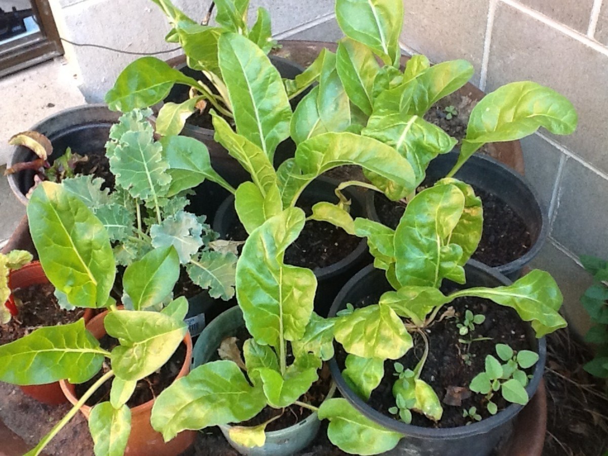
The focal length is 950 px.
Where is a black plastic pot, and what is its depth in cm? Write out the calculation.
Location: (498, 188)
Edge pixels: (431, 164), (547, 230)
Span in the image = √((547 - 431)² + (230 - 164)²) = 133 px
Real span ≈ 17.7 cm
Distance = focal length · real span / span in the image = 950 · 17.7 / 133 = 126.4 cm
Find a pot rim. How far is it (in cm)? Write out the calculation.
Location: (434, 431)
Edge pixels: (329, 362), (531, 398)
Span in the image = √((531 - 329)² + (398 - 362)²) = 205 px
Real span ≈ 22.2 cm
Distance = focal length · real span / span in the image = 950 · 22.2 / 205 = 102.9 cm
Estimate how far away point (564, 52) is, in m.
1.268
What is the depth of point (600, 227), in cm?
135.3
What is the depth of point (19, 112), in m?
1.540
